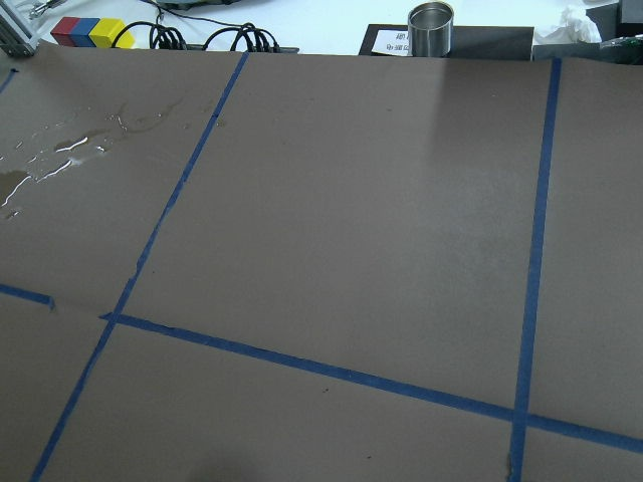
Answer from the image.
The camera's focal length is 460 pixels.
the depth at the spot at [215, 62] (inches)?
25.6 inches
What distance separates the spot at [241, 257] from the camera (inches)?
19.3 inches
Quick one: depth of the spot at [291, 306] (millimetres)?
451 millimetres
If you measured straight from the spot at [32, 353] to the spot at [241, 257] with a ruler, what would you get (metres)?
0.239 metres
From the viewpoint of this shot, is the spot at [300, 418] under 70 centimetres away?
yes
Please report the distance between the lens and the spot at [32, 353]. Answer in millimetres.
483 millimetres
